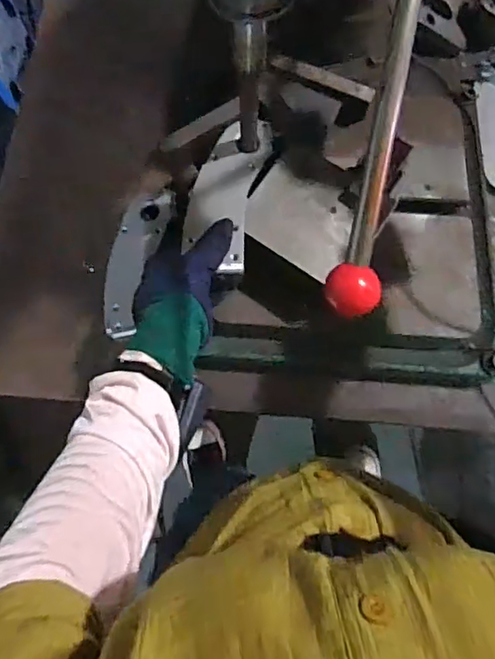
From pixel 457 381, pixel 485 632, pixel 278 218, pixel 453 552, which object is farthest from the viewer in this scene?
pixel 457 381

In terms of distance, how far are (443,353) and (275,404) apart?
196 millimetres

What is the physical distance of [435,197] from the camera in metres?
0.61

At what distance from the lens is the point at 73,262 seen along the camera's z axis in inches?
26.80

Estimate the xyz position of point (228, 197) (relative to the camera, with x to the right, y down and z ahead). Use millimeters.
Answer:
(-20, -142, 538)

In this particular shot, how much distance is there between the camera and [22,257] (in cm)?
67.3

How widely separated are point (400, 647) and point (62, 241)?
572 mm

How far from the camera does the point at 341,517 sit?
0.41 m

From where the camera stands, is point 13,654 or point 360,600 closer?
point 360,600

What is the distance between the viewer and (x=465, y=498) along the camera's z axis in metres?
1.33

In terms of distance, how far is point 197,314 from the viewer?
0.49 metres

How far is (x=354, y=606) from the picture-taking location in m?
0.27

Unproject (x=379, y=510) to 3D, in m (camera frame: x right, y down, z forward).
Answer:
(0.092, 0.117, 0.426)

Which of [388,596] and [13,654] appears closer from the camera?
[388,596]

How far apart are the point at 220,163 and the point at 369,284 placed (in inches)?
12.08

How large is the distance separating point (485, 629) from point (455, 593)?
18 millimetres

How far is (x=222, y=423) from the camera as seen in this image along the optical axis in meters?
1.34

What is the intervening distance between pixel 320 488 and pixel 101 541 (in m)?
0.17

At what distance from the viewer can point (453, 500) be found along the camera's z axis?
1336 mm

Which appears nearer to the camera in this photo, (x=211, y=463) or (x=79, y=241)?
(x=79, y=241)

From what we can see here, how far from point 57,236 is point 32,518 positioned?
0.40 m

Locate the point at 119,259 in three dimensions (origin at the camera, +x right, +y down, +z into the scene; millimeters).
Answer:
(-152, -91, 629)

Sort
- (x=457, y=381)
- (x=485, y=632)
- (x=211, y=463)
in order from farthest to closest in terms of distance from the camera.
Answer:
(x=211, y=463) → (x=457, y=381) → (x=485, y=632)
